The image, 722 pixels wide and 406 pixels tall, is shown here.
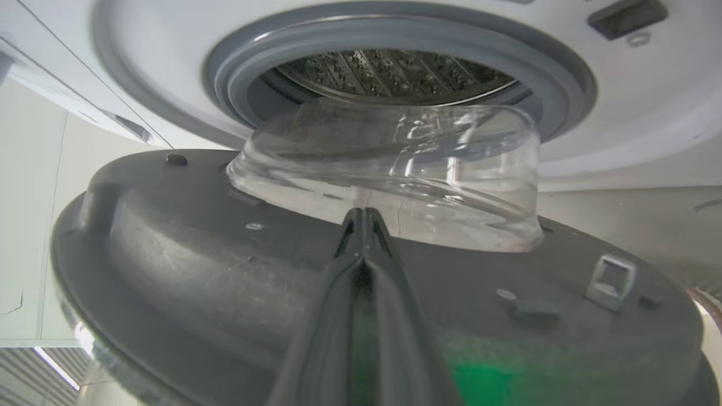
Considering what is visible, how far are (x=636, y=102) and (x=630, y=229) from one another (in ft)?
1.381

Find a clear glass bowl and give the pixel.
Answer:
[388,164]

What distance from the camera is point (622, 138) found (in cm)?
23.9

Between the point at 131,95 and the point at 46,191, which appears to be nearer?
the point at 131,95

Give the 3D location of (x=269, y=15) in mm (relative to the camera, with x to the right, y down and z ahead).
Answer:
(-46, -96, 142)

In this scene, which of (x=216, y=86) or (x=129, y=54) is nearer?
(x=129, y=54)

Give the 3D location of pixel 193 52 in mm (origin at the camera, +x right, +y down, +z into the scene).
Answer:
(-106, -96, 177)

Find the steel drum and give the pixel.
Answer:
[395,67]

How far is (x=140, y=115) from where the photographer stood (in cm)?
28.5

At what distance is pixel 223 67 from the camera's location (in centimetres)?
19.3

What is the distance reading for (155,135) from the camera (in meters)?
0.346

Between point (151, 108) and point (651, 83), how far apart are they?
0.395 meters

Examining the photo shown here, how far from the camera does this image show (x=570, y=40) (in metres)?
0.140

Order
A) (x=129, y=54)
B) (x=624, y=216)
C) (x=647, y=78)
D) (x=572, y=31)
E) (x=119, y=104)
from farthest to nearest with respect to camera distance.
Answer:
1. (x=624, y=216)
2. (x=119, y=104)
3. (x=129, y=54)
4. (x=647, y=78)
5. (x=572, y=31)

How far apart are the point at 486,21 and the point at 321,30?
0.282 ft

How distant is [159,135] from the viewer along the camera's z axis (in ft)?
1.131

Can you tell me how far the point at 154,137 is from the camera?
35.6cm

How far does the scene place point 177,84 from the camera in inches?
8.73

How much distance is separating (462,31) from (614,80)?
10.6 centimetres
